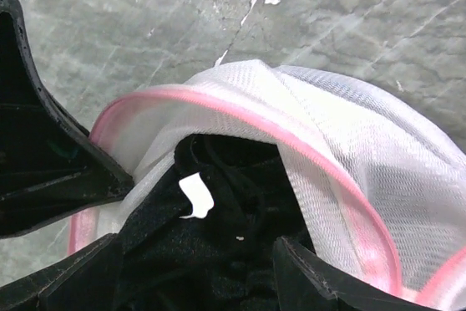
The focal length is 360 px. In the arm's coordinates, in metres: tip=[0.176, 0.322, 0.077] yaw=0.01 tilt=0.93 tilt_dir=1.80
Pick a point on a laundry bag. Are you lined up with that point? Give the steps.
Laundry bag: pixel (316, 165)
Where the gripper would land if it went straight down: (218, 236)
Offset right in the picture: about 0.047 m
Offset up in the picture: about 0.030 m
Picture right, in the arm's axes = (cos(yaw), sin(yaw)) = (cos(0.01), sin(0.01)) = (1.000, 0.010)
Picture up, in the arm's axes = (-sin(yaw), cos(yaw)) = (-0.010, 1.000)
Move = offset right * picture right + offset up * picture up = 0.047 * (1.000, 0.010) + 0.030 * (-0.010, 1.000) = (0.047, 0.030) m
Goal = tip + move = (0.176, 0.322) + (0.047, 0.030) = (0.223, 0.352) m
Distance to move = sqrt(0.047^2 + 0.030^2) = 0.056 m
Lined up (within 0.02 m)? 0.056 >= 0.02, so no
